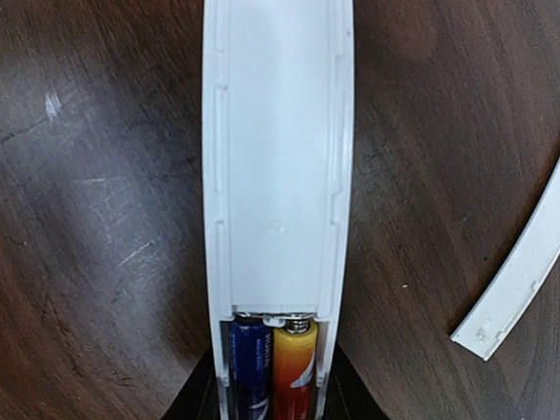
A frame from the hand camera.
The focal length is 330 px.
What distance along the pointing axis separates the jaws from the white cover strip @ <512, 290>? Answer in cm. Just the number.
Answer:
1.3
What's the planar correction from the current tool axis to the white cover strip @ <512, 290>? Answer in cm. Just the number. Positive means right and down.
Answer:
(9.7, -0.9)
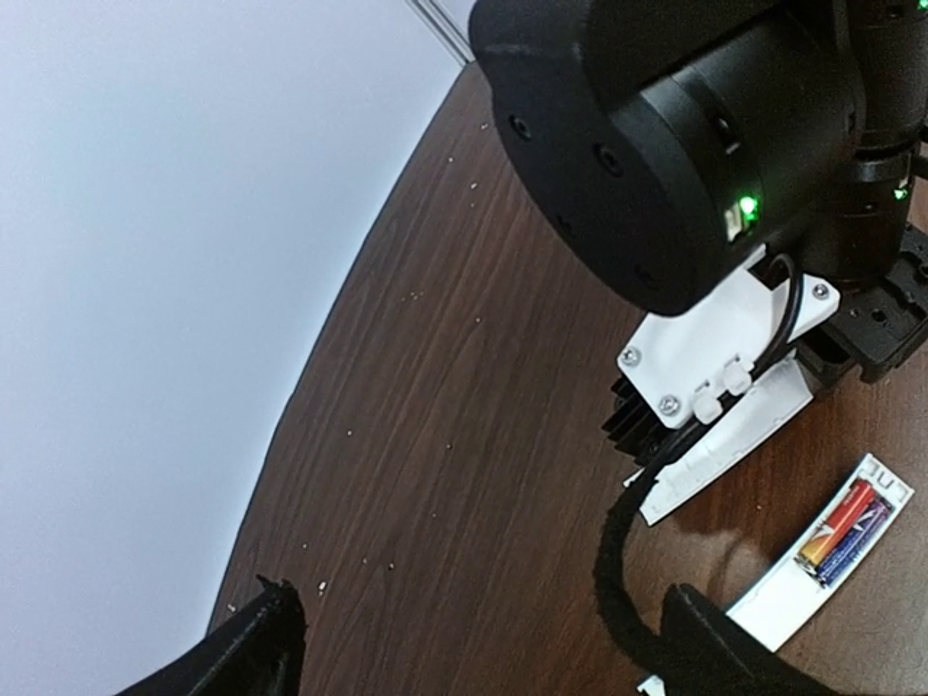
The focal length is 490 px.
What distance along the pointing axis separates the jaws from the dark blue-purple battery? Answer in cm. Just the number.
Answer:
5.1
